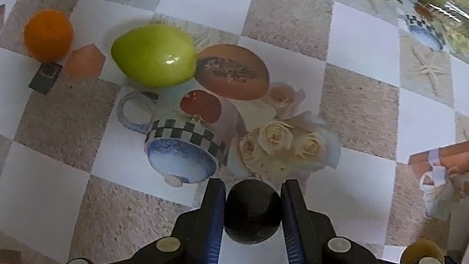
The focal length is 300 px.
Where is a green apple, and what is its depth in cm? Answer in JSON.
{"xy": [153, 54], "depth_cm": 16.7}
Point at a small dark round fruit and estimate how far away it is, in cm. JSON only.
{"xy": [251, 217], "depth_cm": 11.3}
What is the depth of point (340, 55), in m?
0.23
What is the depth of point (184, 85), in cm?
19.8
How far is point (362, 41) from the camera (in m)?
0.24
